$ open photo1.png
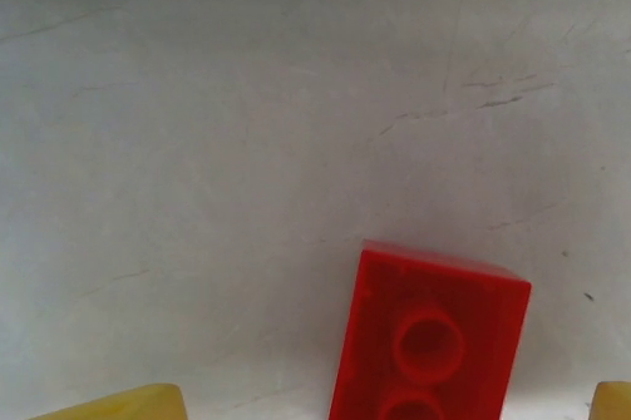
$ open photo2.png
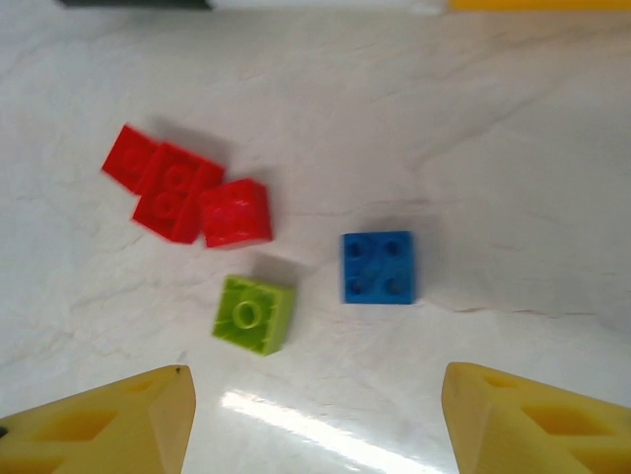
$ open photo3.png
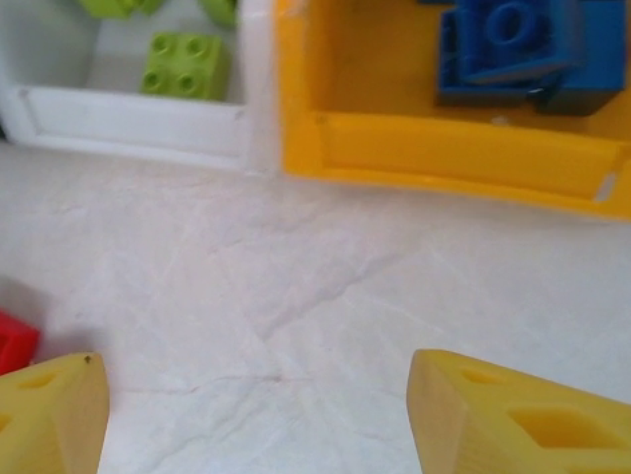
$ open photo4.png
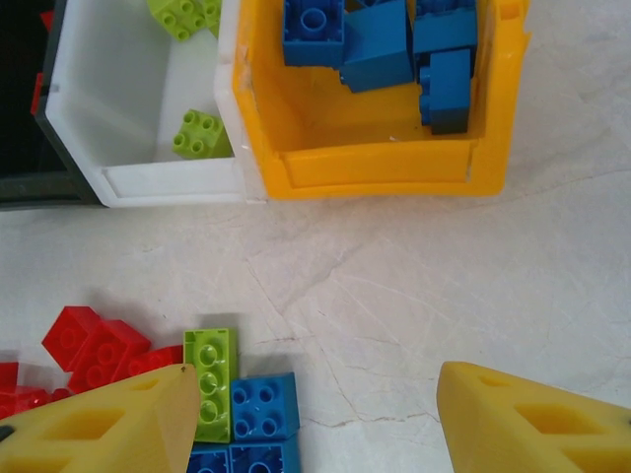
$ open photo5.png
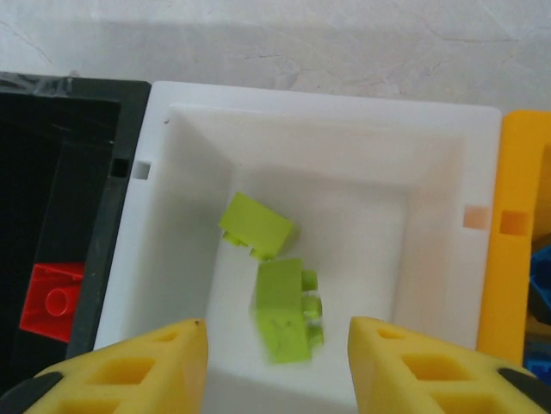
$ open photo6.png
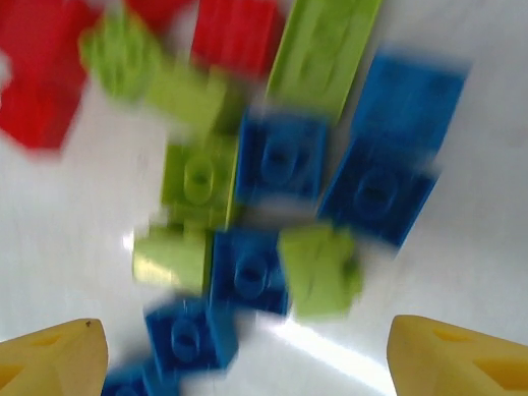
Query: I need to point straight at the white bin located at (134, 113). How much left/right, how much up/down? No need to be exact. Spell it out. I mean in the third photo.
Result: left by five centimetres, up by one centimetre
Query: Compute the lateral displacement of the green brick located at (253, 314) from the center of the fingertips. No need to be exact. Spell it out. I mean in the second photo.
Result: left by three centimetres
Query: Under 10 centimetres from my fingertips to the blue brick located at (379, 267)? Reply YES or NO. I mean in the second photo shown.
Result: YES
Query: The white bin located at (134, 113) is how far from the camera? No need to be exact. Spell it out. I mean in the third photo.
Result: twenty centimetres
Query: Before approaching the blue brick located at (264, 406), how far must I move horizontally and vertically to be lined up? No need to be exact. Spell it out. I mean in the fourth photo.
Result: left by three centimetres, down by ten centimetres
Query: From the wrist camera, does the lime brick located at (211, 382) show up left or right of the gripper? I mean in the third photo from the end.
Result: left
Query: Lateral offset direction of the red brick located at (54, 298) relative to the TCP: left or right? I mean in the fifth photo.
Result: left
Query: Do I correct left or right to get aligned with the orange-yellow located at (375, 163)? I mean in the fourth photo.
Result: right
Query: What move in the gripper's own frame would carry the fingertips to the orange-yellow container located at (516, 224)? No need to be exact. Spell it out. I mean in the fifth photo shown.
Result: right by seven centimetres, up by three centimetres, forward by two centimetres
